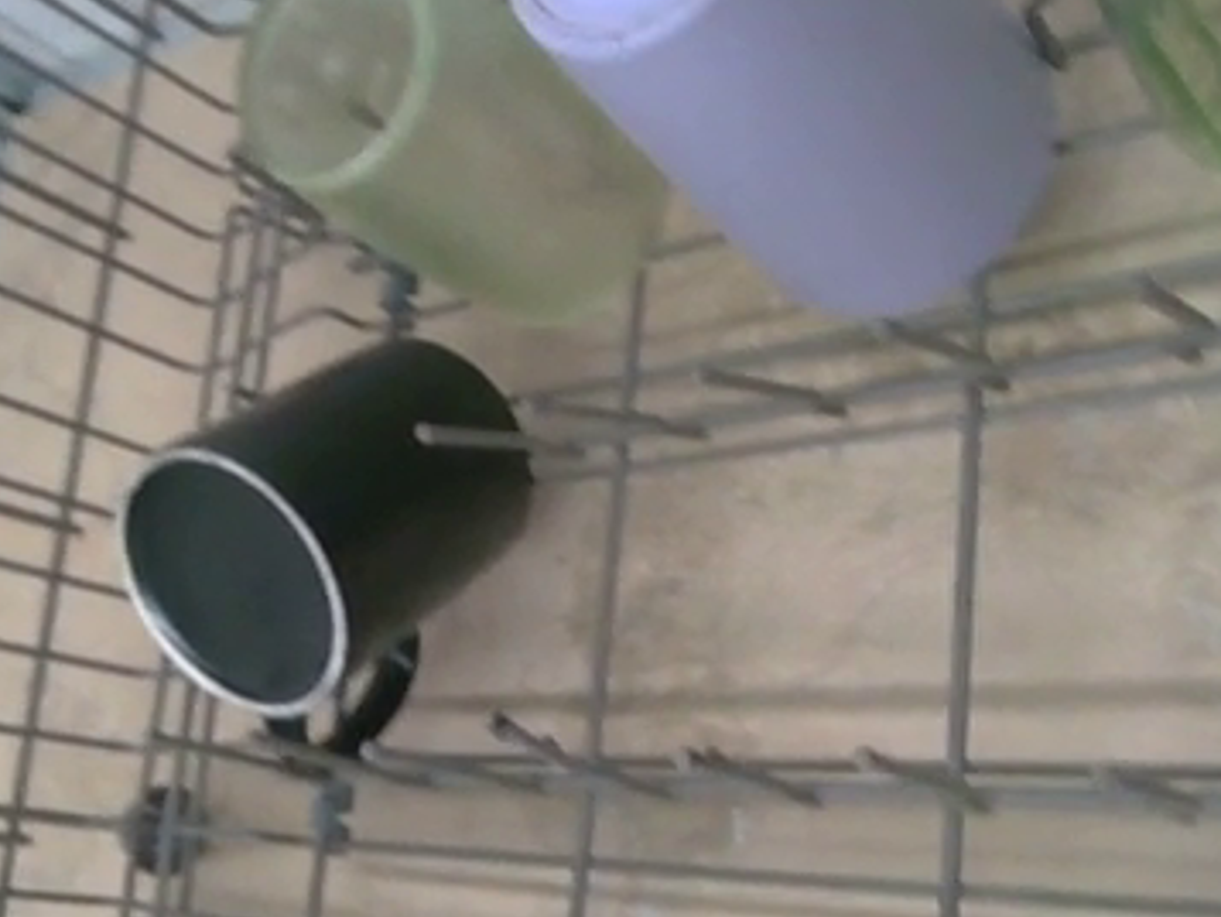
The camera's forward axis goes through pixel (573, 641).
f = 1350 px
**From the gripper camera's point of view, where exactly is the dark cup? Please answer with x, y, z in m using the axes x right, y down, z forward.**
(-0.072, -0.029, 0.351)

